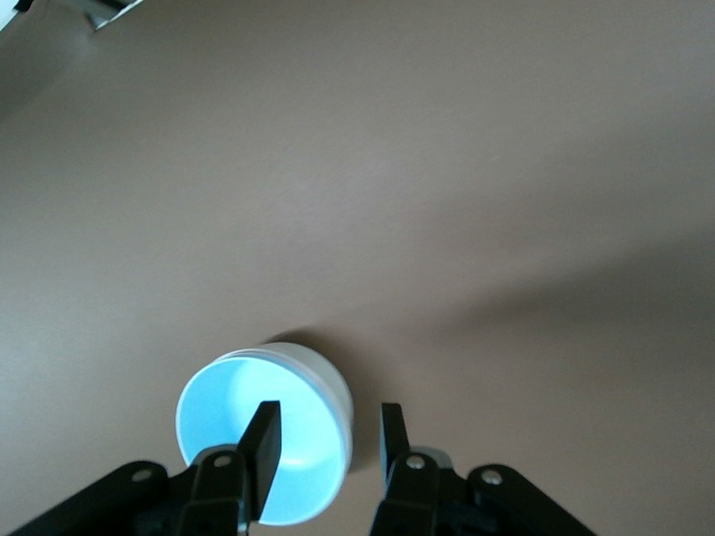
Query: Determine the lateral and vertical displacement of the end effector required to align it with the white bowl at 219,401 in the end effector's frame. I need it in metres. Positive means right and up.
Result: (-0.089, -0.051)
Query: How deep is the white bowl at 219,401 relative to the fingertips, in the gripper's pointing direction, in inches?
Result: 5.6
